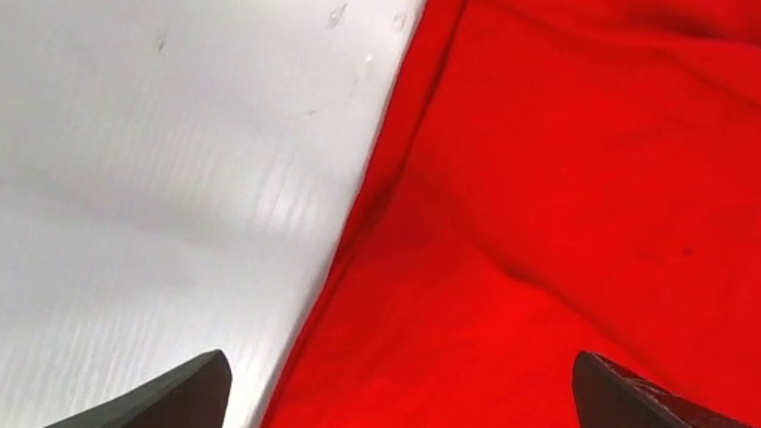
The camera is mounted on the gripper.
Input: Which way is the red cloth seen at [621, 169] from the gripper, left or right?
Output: Right, judging by the image.
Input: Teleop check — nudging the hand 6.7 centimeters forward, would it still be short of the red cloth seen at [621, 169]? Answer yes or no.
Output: yes
